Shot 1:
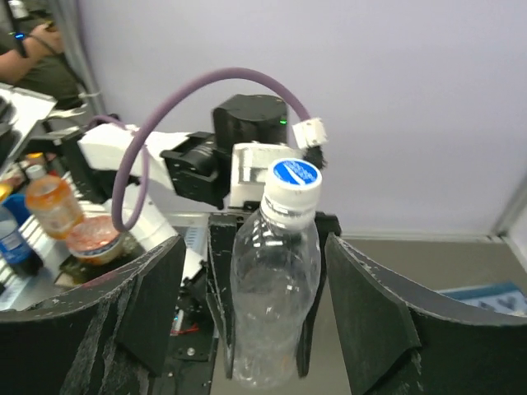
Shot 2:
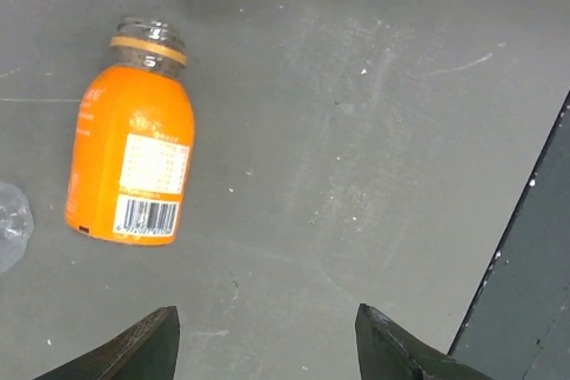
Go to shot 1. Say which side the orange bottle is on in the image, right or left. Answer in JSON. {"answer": "left"}
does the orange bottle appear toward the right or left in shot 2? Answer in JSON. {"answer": "left"}
